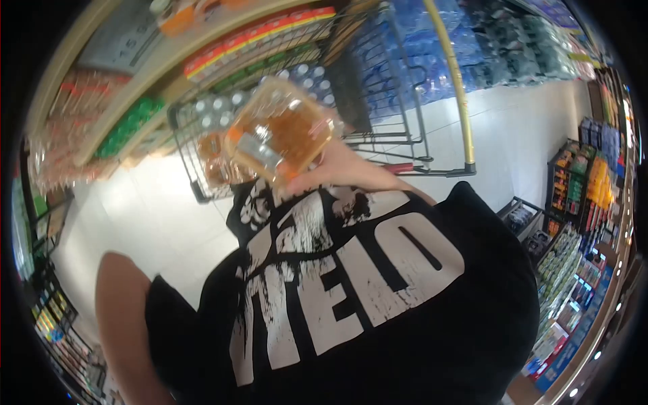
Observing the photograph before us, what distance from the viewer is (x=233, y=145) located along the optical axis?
18.7 cm

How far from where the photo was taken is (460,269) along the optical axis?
0.543 ft

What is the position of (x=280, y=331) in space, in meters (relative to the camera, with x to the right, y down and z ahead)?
(-0.050, 0.117, 0.175)

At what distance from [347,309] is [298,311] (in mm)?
52

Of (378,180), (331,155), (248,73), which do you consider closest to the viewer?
(331,155)

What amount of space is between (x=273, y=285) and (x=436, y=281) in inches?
6.21

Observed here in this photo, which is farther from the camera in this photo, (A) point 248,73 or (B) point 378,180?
(A) point 248,73

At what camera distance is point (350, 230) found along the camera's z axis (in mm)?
255

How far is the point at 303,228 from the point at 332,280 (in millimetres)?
76

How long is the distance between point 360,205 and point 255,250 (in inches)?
5.91

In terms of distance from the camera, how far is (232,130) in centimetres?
18.0

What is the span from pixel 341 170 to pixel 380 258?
0.367 ft

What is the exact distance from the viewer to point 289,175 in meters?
0.22

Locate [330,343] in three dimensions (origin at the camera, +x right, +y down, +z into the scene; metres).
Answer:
(-0.002, 0.117, 0.159)

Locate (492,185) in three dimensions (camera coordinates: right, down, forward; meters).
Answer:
(1.798, -0.281, 1.805)

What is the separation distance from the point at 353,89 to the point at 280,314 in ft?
2.08

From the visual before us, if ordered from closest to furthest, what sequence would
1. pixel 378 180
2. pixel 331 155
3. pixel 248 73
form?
pixel 331 155 → pixel 378 180 → pixel 248 73

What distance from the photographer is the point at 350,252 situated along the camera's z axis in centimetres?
23.6

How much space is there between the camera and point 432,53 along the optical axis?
1.804 feet

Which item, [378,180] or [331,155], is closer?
[331,155]

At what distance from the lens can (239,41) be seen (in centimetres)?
39.0

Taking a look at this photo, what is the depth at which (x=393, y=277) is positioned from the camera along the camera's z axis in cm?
19.1
